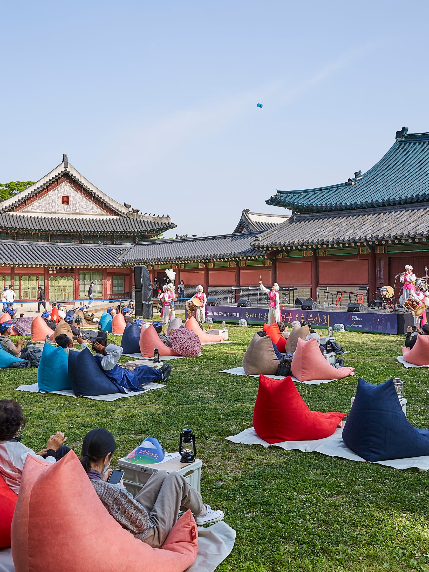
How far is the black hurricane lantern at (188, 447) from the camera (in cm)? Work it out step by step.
Edges: (187, 428), (187, 462)
Real span ≈ 25.7 cm
Span in pixels = 462 - 428 = 34 px
Focal length ≈ 500 px
Distance = focal length * real span / span in pixels = 500 * 25.7 / 34 = 377.9 cm
